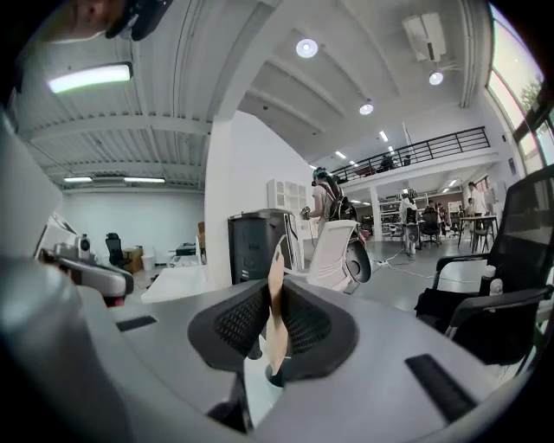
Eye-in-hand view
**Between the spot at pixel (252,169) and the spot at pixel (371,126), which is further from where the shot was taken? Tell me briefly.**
The spot at pixel (371,126) lies farther out.

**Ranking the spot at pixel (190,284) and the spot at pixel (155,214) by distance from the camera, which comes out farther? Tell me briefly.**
Looks like the spot at pixel (155,214).

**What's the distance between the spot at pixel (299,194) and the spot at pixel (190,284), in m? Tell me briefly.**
The distance is about 2.67m.

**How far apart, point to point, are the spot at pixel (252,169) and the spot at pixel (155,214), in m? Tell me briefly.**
It's about 3.58m.

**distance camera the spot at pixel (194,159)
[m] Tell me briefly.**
About 2.75m.

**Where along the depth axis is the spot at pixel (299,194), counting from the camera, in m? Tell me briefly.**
That's 2.98m.

